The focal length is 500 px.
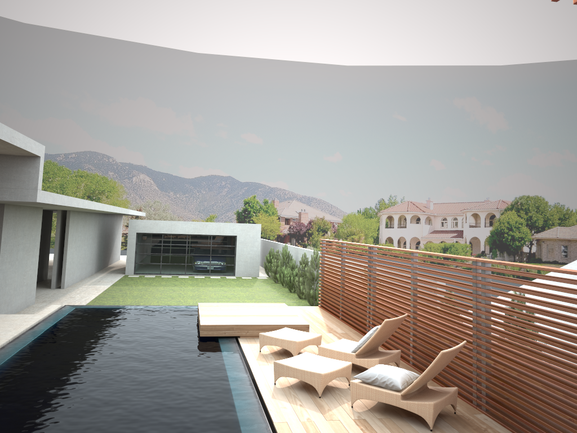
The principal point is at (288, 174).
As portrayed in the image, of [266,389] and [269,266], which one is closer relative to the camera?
[266,389]

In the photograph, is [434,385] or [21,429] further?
[434,385]

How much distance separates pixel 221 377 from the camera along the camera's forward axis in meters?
6.70

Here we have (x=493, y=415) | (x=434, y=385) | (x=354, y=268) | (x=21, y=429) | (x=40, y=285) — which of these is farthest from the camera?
(x=40, y=285)

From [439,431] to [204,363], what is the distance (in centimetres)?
357

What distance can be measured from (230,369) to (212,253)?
19.4 metres

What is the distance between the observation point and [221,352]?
26.2 ft

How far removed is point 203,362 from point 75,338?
8.89 feet

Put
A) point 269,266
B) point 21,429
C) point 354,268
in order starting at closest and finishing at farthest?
point 21,429, point 354,268, point 269,266

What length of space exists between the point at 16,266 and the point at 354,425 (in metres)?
11.6

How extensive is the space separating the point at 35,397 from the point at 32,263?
1027cm

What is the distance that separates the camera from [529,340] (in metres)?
5.12

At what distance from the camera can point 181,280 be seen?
23.4 m

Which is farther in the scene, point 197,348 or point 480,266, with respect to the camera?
point 197,348

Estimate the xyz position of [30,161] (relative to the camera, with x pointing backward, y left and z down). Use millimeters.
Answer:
(-10043, 5199, -265)

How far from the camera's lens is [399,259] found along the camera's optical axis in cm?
817

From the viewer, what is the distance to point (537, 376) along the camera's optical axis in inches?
198

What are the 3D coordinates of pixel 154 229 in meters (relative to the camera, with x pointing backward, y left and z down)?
(-25.55, 6.87, 2.82)

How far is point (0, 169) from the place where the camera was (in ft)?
32.6

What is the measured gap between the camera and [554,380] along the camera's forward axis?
463cm

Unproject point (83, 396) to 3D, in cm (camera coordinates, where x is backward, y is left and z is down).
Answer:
(-582, 240, 259)

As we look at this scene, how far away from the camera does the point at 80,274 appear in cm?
2165

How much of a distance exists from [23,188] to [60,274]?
1093 centimetres
